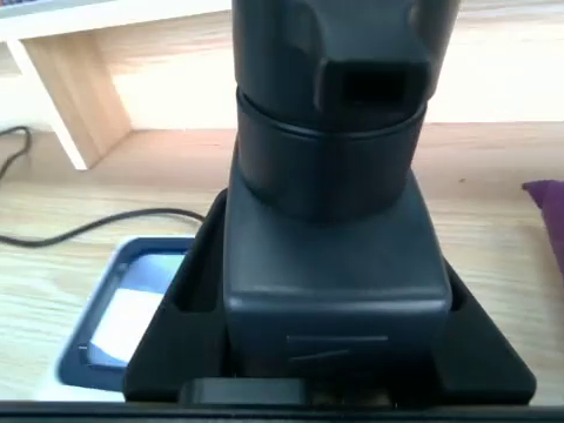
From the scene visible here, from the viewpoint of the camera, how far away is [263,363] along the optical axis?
74mm

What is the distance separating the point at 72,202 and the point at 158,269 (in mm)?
259

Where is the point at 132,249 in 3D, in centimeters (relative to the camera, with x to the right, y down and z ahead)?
(-8.9, 2.3, 22.7)

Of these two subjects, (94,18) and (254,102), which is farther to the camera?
(94,18)

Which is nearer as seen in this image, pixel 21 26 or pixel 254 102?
pixel 254 102

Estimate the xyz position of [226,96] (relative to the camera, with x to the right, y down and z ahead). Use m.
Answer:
(-0.068, -0.138, 0.463)

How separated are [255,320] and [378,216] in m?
0.031

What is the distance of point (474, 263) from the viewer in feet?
0.891

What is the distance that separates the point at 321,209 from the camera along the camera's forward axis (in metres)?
0.072

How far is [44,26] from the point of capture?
0.369m

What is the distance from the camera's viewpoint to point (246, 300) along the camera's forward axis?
0.065 meters

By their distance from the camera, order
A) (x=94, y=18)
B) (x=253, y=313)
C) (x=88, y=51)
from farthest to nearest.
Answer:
(x=88, y=51) → (x=94, y=18) → (x=253, y=313)

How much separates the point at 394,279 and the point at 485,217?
10.91 inches

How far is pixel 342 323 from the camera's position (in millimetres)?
67

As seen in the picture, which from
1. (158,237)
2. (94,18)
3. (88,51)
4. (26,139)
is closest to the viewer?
(158,237)

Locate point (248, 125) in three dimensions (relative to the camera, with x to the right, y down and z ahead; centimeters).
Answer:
(-0.6, -1.6, 6.9)

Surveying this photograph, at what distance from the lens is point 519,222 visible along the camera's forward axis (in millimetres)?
297

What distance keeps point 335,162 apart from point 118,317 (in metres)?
0.172

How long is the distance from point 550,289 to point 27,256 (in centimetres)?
41.8

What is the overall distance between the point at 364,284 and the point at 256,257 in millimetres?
19

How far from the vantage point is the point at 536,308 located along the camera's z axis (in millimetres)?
238

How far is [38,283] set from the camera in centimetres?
31.7
